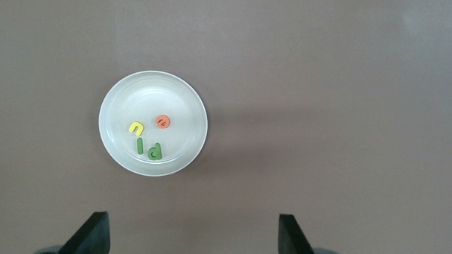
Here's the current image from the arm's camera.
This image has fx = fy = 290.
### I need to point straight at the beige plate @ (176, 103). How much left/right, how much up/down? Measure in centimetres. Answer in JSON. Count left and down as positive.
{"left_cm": 5.9, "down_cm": -3.7}

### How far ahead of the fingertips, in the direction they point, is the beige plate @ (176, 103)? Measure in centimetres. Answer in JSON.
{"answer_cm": 39.2}

